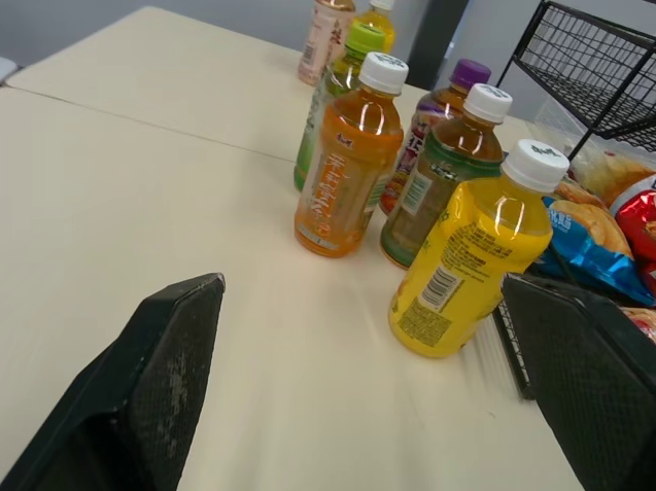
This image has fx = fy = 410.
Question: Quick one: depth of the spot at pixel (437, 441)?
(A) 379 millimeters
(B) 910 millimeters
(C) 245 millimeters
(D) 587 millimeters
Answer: (C)

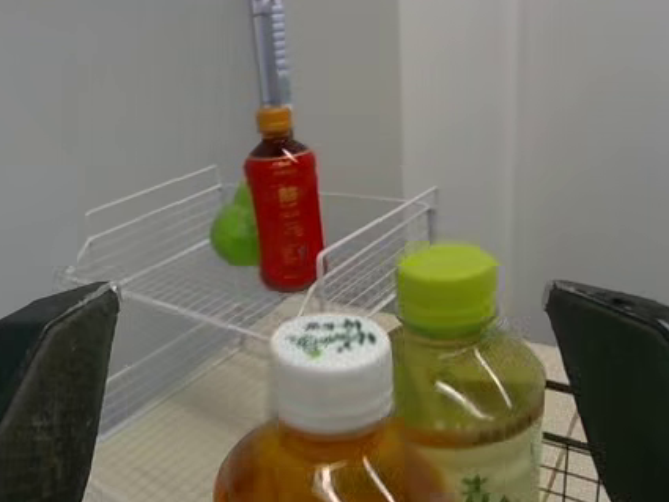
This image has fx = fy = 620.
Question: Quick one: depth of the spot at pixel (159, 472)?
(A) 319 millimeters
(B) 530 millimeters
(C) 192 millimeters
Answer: (B)

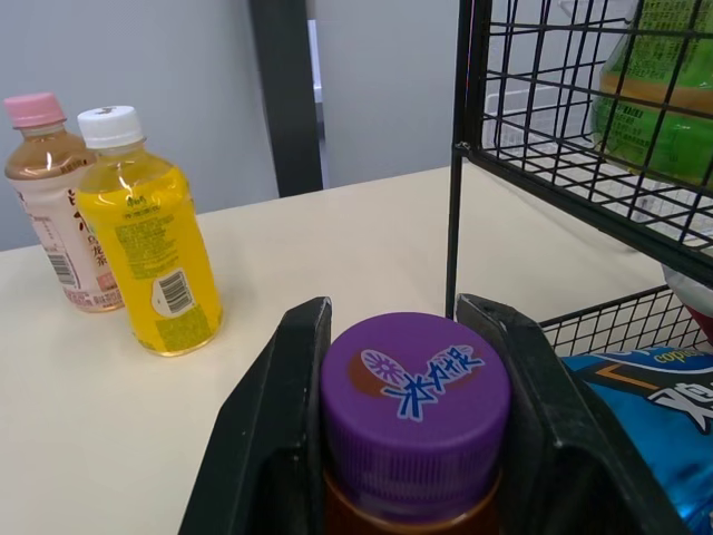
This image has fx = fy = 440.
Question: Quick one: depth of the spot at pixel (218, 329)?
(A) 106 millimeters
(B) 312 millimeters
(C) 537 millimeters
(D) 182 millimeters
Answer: (B)

